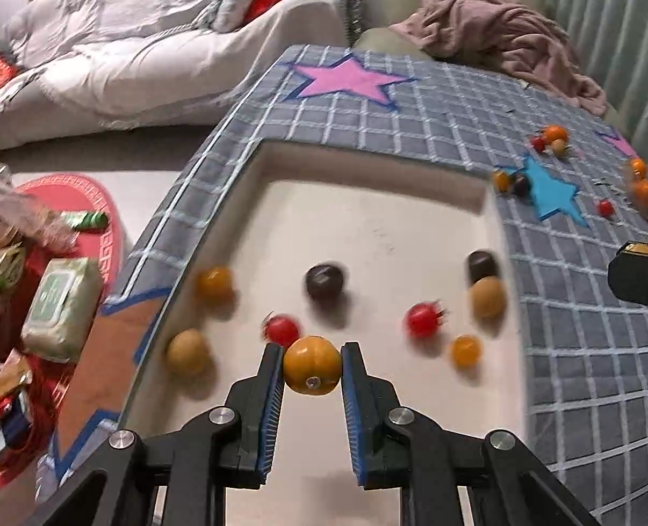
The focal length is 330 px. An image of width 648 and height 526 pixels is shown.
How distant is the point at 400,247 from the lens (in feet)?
0.809

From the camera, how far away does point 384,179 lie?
0.281 metres

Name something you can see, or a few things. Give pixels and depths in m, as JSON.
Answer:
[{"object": "blue star", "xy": [551, 194], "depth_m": 0.310}, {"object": "red rug", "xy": [90, 240], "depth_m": 0.490}, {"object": "small orange fruit", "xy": [466, 350], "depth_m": 0.181}, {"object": "dark plum", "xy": [325, 280], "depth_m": 0.198}, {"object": "yellow-orange fruit", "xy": [214, 283], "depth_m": 0.200}, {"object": "red tomato", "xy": [282, 329], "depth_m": 0.183}]

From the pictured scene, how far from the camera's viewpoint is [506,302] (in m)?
0.200

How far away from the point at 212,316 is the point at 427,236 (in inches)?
6.77

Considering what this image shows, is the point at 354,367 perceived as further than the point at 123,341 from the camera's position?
No

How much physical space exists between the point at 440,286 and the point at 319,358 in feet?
0.475

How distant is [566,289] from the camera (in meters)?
0.231

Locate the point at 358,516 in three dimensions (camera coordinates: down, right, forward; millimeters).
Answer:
(132, 19, 136)

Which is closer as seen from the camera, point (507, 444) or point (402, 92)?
point (507, 444)

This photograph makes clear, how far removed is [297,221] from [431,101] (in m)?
0.314

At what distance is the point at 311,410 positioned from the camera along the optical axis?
0.171 m

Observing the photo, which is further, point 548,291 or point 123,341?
point 548,291

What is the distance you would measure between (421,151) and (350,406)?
31.0 centimetres

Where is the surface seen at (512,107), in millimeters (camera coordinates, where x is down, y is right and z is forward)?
(-265, 321, 452)

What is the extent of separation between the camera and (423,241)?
0.251m

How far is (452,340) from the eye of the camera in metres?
0.200

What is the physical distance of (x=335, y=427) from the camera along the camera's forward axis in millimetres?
166
